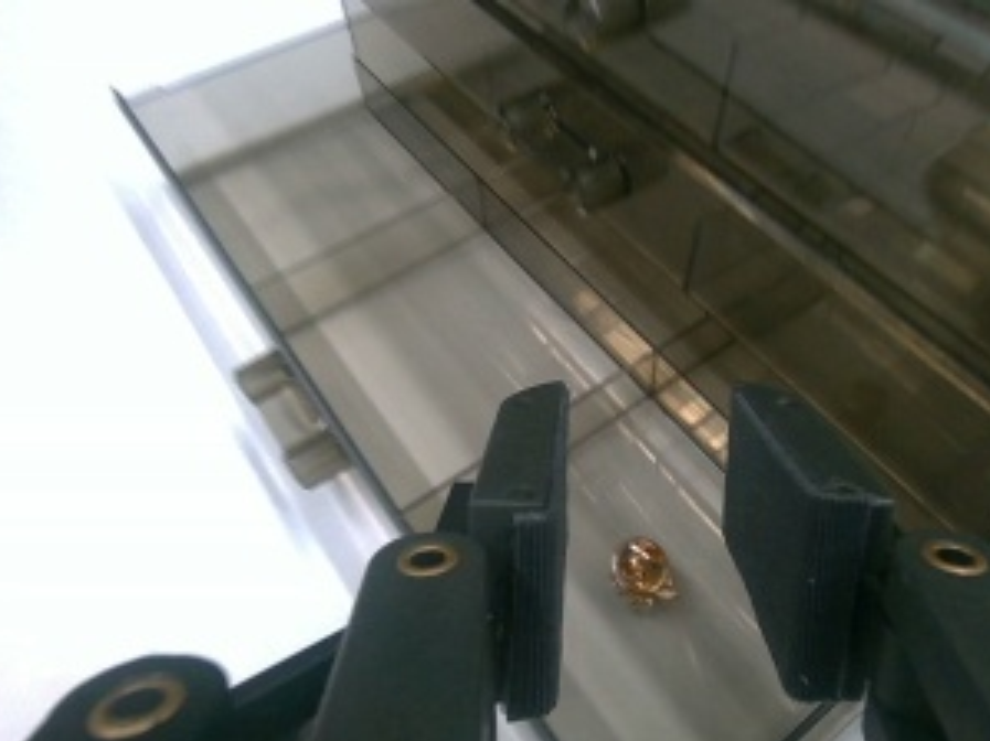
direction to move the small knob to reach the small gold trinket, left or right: right
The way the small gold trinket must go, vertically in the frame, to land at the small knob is up.
